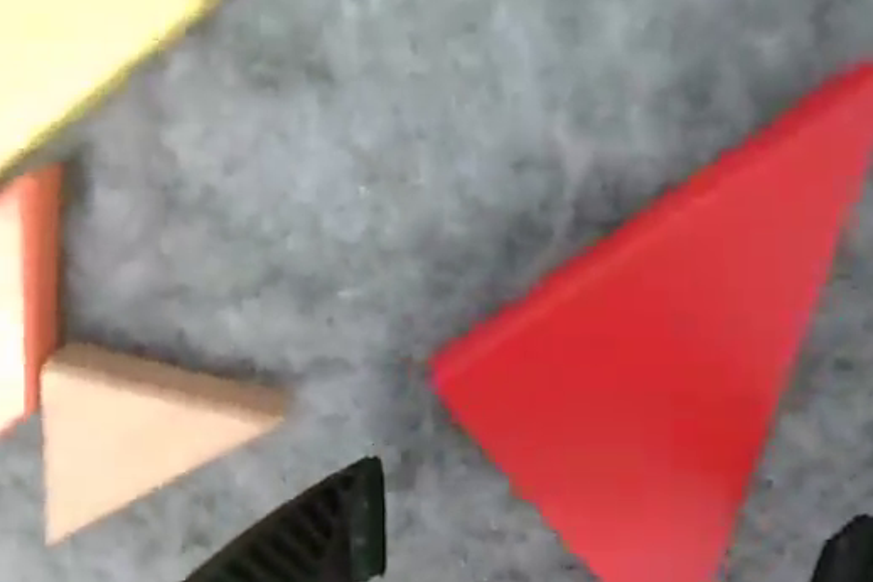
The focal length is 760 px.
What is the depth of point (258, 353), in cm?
11.3
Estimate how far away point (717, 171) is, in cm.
9.5
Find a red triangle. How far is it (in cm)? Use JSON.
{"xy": [664, 382], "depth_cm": 10.2}
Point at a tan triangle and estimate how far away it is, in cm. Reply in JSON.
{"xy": [125, 432], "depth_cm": 10.9}
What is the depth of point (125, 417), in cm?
10.8
